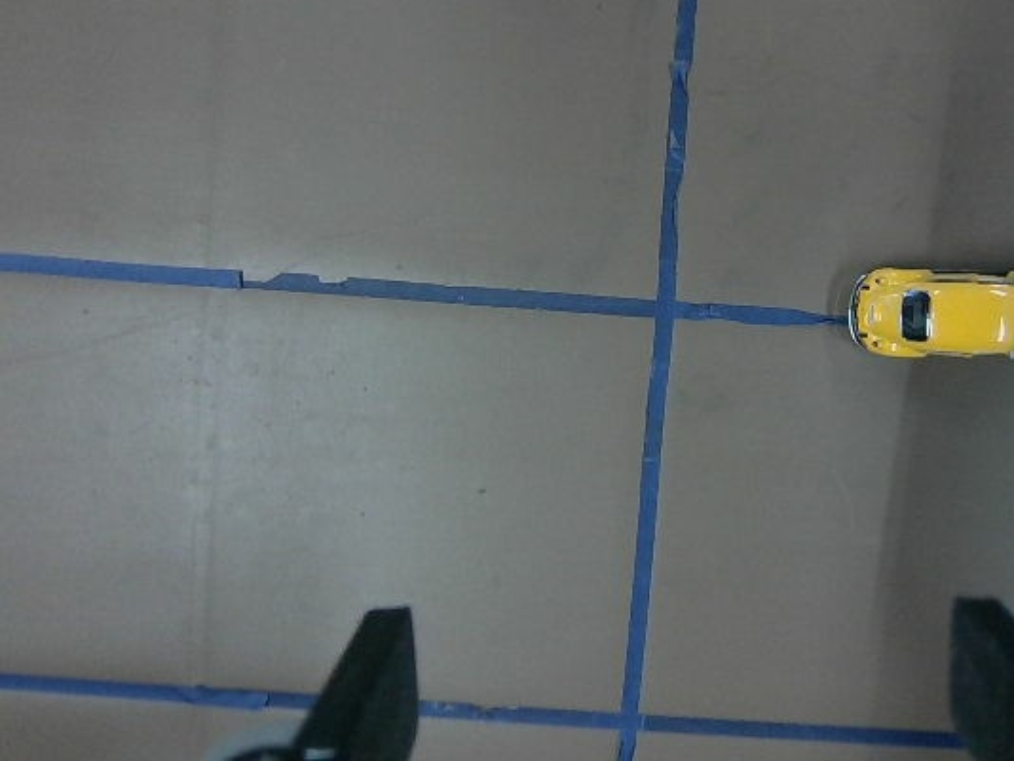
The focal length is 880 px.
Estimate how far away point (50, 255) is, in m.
0.479
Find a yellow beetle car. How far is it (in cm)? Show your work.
Pixel: (914, 314)
Opposite edges: (964, 355), (966, 273)
Apparent size = sqrt((966 - 964)**2 + (355 - 273)**2) = 82 px
True size ~ 4.3 cm
Distance = focal length * true size / apparent size = 880 * 4.3 / 82 = 46.1 cm
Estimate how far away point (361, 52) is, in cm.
47.3
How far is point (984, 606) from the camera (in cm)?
13.9
